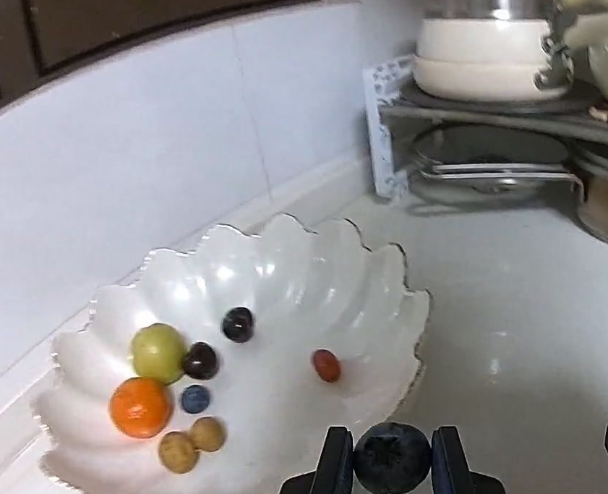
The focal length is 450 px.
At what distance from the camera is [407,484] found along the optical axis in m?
0.104

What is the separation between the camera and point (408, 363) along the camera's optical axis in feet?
0.780

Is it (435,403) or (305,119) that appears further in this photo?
(305,119)

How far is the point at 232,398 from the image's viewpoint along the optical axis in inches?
12.28

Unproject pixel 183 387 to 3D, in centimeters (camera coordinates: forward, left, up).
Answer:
(33.1, 9.8, -10.6)

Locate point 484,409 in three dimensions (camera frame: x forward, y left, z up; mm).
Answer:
(259, -117, -105)

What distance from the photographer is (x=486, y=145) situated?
1.833ft

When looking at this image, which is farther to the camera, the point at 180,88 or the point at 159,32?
the point at 159,32

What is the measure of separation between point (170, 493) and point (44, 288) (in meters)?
0.211

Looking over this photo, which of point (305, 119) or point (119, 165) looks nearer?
point (119, 165)

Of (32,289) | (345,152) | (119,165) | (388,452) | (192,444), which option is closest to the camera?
(388,452)

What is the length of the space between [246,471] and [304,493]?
0.188 m

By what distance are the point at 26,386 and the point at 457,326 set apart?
0.379 metres

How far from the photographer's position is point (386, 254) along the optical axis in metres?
0.322

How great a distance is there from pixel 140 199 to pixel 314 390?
23.3cm

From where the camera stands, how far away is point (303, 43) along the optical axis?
1.514 ft

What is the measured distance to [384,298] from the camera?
31.0cm

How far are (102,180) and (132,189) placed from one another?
31mm

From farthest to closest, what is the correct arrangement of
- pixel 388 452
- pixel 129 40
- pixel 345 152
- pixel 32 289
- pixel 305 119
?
pixel 345 152
pixel 305 119
pixel 129 40
pixel 32 289
pixel 388 452

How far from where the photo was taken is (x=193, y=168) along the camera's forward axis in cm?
42.0

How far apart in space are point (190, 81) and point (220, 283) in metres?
0.192

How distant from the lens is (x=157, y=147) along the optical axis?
1.275ft

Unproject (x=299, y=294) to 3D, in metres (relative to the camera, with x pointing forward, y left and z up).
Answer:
(0.377, 0.004, -0.040)
